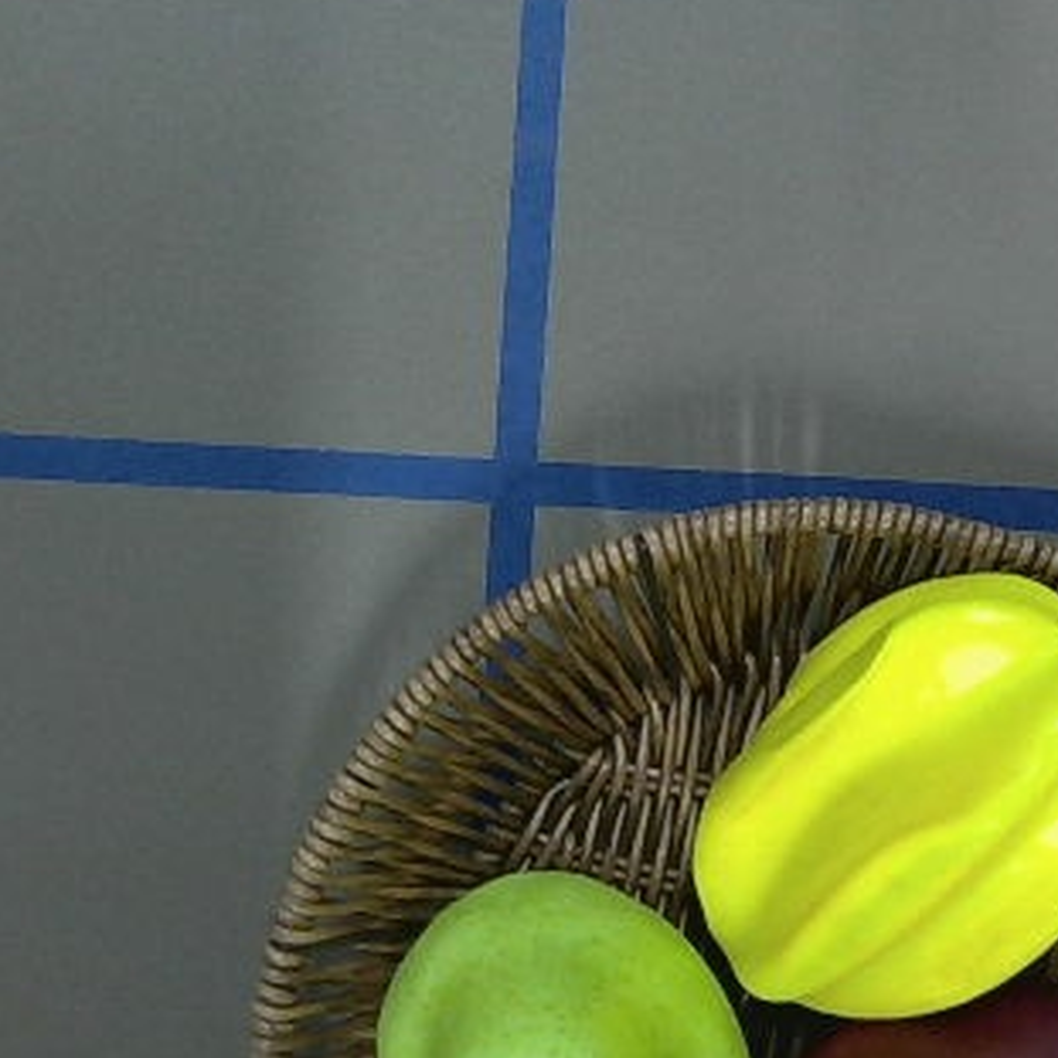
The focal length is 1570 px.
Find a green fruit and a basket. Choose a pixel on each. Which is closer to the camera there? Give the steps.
Green fruit: at (559, 1046), depth ~ 29.0 cm
Basket: at (559, 739), depth ~ 33.9 cm
Comparison: 29.0 < 33.9
Closer: green fruit
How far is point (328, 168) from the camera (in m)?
0.357
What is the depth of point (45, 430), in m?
0.355
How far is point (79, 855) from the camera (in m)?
0.355
